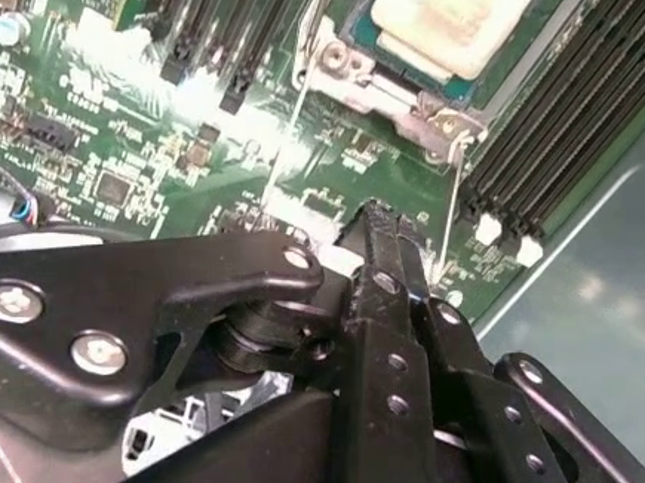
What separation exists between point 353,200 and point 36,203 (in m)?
0.12

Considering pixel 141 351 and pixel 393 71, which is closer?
pixel 141 351

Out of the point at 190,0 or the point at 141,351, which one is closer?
the point at 141,351

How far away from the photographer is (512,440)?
86mm

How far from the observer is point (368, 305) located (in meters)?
0.11

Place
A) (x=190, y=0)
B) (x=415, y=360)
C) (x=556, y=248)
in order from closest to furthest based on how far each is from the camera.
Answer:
(x=415, y=360), (x=190, y=0), (x=556, y=248)

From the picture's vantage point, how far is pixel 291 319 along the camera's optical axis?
4.30 inches

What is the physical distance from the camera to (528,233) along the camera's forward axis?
0.23 meters

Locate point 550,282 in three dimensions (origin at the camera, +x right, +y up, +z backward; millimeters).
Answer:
(91, -16, -232)

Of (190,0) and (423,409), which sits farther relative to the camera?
(190,0)

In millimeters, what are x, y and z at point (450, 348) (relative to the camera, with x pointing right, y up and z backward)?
(25, -21, -115)

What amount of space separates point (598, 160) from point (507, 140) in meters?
0.04

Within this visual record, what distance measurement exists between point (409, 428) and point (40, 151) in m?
0.19

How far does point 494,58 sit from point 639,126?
0.209 ft

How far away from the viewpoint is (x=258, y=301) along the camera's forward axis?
107 mm

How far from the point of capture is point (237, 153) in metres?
0.22

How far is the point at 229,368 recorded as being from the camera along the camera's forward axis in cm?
10.8

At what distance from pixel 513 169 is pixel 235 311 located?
0.15 metres

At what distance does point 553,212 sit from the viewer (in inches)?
9.21

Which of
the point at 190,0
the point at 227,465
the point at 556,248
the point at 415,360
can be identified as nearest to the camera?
the point at 227,465

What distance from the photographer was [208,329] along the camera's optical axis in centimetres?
10.9

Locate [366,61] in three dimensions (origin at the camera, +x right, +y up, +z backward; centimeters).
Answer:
(1.5, 6.1, -20.2)

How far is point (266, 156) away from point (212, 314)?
0.433 ft
